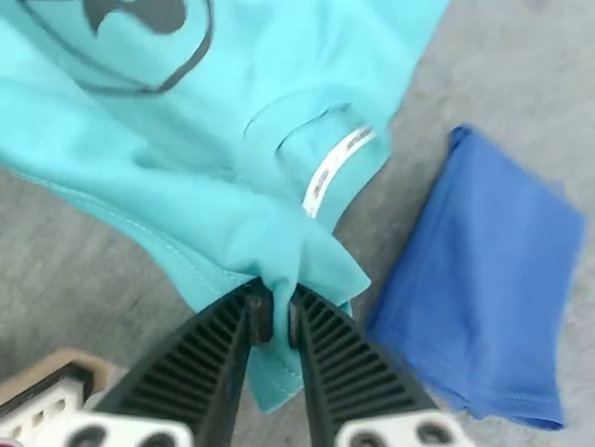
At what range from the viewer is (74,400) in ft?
0.656

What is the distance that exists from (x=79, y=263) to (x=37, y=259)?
0.019 m

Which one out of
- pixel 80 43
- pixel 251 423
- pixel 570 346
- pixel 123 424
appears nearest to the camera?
pixel 123 424

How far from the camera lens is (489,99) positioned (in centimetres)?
29.9

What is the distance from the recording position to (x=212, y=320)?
110 millimetres

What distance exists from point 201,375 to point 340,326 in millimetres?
37

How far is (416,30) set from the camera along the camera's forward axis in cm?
26.8

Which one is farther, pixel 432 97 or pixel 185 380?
pixel 432 97

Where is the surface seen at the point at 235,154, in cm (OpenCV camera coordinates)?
(-3.6, -3.6, 21.5)

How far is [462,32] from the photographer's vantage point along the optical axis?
29.1 centimetres

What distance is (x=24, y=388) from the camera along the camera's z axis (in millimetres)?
206

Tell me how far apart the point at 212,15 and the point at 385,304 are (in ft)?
0.622

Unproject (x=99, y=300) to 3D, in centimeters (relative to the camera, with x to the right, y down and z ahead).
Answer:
(-10.7, 3.9, 21.8)

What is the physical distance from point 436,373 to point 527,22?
260mm

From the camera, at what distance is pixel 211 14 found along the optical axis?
22.1 centimetres

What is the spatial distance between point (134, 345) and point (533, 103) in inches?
12.38

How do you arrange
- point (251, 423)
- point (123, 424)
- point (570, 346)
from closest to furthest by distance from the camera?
point (123, 424)
point (251, 423)
point (570, 346)

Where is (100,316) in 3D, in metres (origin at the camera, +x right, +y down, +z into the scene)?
(-0.106, 0.048, 0.218)

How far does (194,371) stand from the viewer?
0.092m

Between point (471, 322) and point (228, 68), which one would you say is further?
point (471, 322)

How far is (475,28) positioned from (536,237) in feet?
0.497

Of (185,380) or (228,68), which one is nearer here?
(185,380)

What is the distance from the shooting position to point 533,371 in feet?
0.880
